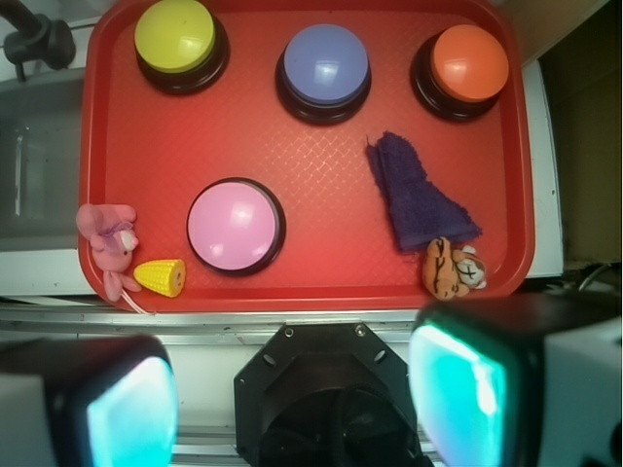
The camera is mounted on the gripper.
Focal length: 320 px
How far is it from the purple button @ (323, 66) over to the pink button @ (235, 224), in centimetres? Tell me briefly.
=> Close to 15.2 centimeters.
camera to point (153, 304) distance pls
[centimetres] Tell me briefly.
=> Roughly 28.0 centimeters.
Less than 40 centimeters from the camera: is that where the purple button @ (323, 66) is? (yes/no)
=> Yes.
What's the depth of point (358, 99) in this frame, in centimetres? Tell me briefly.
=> 28.3 centimeters or so.
